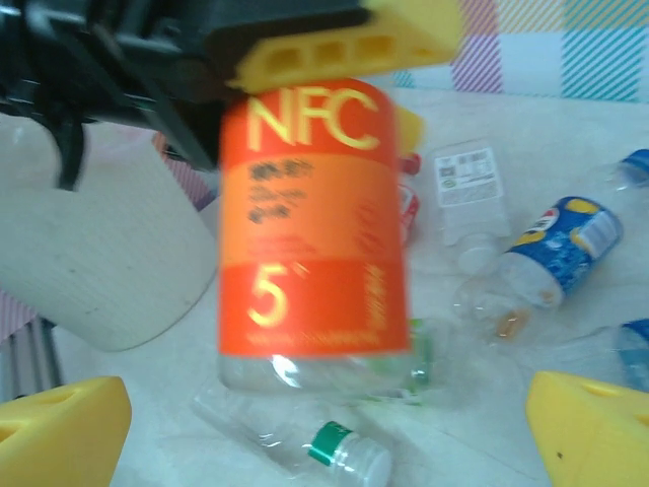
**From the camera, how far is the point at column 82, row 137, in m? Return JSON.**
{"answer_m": 0.143}

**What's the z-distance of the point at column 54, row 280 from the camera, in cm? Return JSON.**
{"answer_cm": 40.1}

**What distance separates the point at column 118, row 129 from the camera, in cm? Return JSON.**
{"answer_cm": 39.5}

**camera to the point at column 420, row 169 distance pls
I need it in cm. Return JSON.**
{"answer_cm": 52.0}

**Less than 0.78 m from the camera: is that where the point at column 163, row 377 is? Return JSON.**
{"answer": true}

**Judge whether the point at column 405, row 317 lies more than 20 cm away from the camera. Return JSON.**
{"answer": false}

